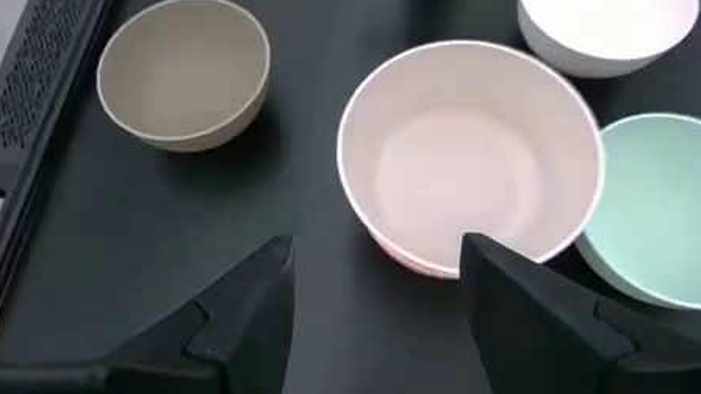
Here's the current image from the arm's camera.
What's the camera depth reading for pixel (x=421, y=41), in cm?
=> 52.8
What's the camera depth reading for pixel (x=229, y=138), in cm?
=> 44.8
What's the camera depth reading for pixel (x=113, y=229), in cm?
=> 46.2
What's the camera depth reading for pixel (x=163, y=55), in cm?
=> 47.3
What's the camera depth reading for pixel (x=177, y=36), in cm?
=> 47.1
